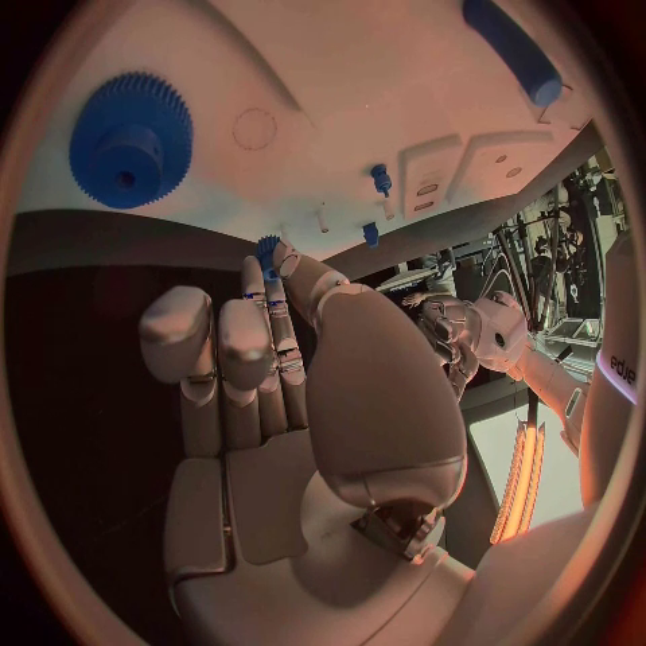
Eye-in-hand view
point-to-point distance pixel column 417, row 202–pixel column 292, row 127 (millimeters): 162
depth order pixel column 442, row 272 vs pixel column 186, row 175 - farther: pixel column 442, row 272
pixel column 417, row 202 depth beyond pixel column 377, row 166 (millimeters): 51
